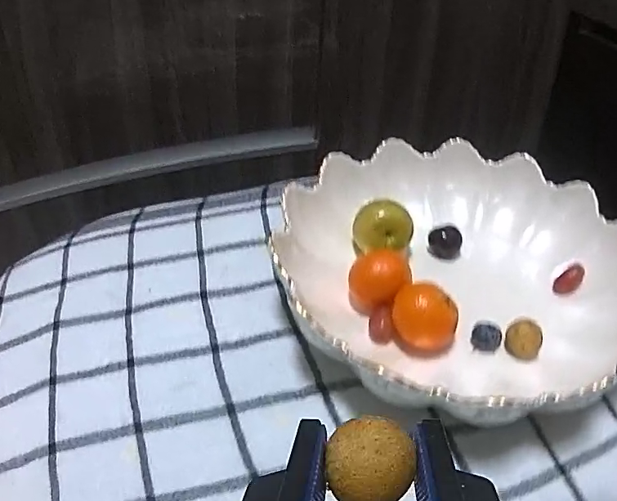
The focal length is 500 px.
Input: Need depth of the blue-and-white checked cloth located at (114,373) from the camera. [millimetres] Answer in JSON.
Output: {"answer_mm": 320}
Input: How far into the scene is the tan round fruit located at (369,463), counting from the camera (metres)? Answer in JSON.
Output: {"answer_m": 0.102}
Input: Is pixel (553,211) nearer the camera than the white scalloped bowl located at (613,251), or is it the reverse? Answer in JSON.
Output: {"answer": "white scalloped bowl located at (613,251)"}
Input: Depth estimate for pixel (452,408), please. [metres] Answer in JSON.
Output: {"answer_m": 0.250}
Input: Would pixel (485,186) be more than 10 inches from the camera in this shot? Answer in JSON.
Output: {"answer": true}
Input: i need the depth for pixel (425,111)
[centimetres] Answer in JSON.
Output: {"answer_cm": 77.7}
